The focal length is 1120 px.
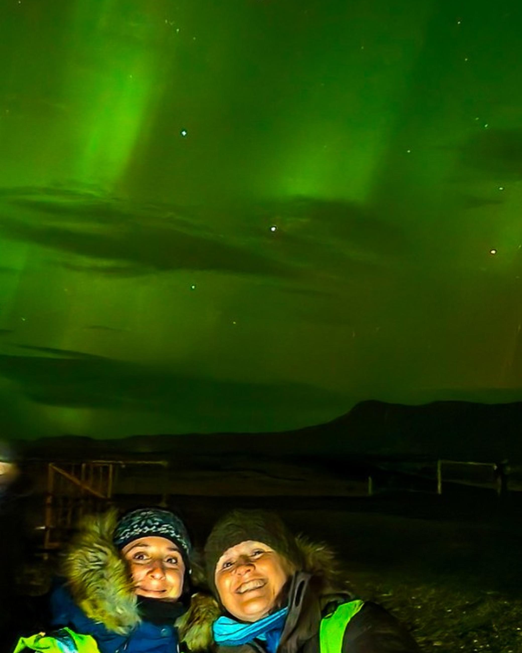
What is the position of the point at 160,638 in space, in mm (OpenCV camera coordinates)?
(-280, 870, 3134)

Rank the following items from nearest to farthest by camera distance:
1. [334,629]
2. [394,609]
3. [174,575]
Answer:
[334,629], [174,575], [394,609]

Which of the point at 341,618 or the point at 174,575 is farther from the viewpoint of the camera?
the point at 174,575

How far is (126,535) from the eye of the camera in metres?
3.33

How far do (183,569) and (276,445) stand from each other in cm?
6899

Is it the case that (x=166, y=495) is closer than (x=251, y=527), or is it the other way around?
(x=251, y=527)

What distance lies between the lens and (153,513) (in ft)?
11.1

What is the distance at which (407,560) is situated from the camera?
1822 cm

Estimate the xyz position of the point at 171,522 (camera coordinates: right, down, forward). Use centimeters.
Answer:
(-27, 59, 338)

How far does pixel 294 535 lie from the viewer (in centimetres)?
318

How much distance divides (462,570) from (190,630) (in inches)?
579

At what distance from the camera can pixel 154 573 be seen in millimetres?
3261

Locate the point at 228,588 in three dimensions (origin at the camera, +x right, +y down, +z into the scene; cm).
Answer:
(-9, 70, 301)

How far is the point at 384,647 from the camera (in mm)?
2605

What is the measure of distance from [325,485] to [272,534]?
113 ft

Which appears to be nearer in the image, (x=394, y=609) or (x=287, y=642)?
(x=287, y=642)

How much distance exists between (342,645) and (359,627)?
6 centimetres

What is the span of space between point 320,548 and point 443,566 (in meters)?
15.0

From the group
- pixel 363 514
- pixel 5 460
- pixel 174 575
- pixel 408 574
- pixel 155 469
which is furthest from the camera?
pixel 155 469

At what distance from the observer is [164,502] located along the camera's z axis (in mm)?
24161

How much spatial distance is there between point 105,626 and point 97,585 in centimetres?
11

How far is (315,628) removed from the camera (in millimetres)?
2734

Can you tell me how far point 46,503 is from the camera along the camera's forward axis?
17.4 meters
